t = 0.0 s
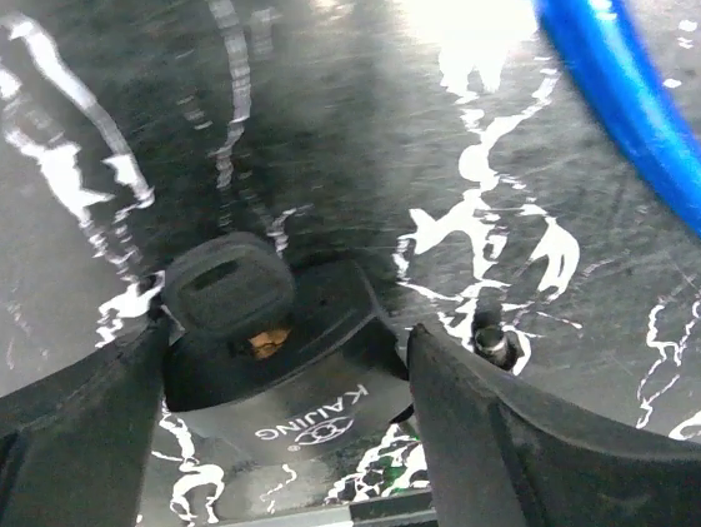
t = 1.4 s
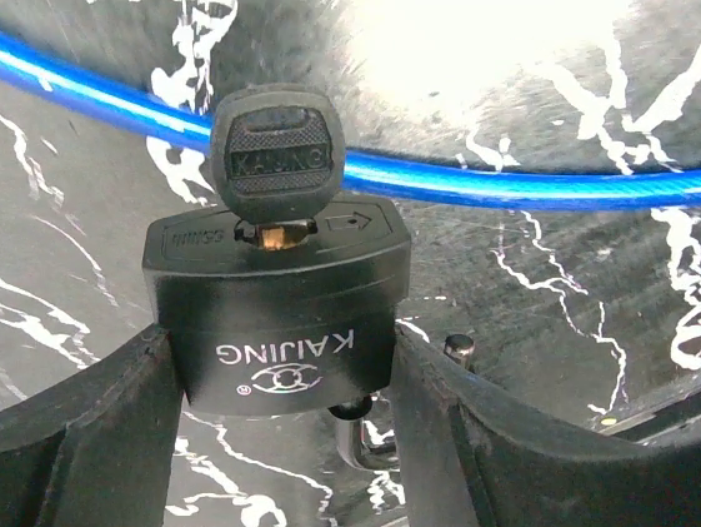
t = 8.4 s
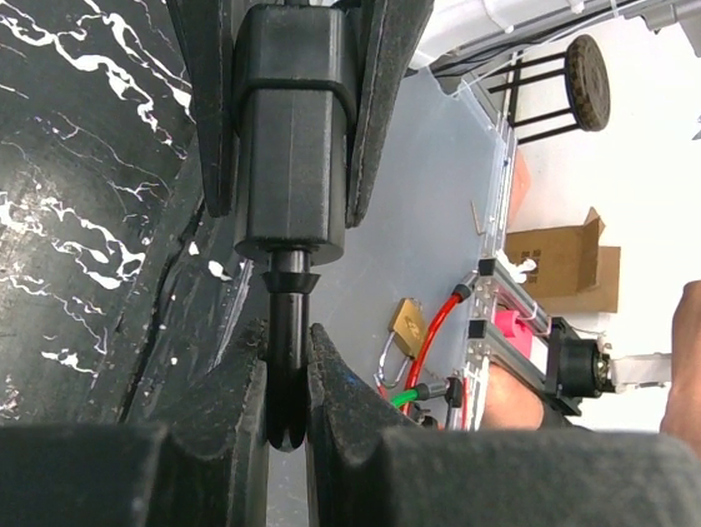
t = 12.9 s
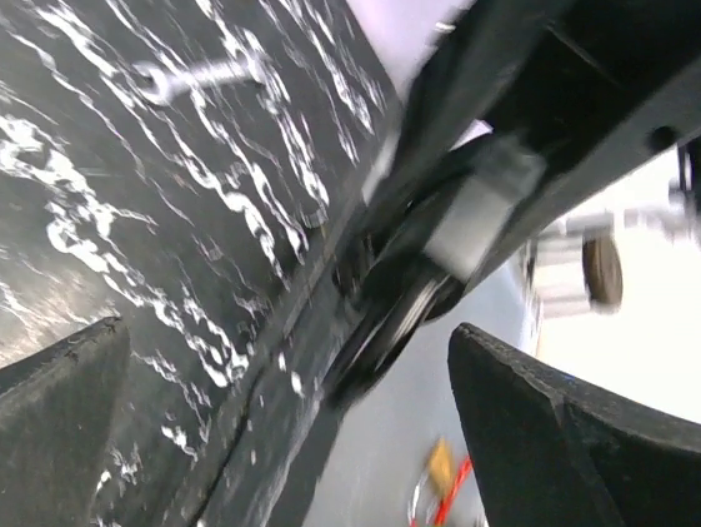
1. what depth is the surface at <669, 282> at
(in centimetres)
Roughly 286 cm.
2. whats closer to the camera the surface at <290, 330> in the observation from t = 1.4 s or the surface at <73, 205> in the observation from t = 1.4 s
The surface at <290, 330> in the observation from t = 1.4 s, by the look of it.
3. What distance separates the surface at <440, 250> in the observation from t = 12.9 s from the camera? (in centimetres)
Maybe 16 cm.
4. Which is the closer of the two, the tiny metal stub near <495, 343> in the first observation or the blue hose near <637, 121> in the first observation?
The blue hose is nearer the lens.
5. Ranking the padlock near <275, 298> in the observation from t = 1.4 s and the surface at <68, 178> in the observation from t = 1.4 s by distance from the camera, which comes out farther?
The surface at <68, 178> in the observation from t = 1.4 s is more distant.
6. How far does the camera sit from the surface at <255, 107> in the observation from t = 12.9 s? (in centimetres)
The camera is 56 cm from the surface at <255, 107> in the observation from t = 12.9 s.
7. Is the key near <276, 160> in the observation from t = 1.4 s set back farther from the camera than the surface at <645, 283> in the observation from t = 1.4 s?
No
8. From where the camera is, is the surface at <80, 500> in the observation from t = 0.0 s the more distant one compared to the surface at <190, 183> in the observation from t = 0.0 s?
No
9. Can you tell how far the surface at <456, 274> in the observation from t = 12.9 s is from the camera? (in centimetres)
Somewhere near 16 cm.
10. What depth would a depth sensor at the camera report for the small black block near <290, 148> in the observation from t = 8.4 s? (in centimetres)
Maybe 11 cm.
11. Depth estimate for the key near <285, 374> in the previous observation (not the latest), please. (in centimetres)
11 cm from the camera.
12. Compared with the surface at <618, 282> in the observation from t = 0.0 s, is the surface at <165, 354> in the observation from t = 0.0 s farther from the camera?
No
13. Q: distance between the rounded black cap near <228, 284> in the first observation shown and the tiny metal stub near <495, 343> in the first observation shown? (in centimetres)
About 9 cm apart.
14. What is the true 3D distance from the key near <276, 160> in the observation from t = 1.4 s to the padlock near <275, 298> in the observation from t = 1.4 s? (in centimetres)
About 3 cm.
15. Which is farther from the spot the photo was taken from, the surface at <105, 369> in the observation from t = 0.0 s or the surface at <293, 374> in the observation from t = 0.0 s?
The surface at <293, 374> in the observation from t = 0.0 s, it's more distant.
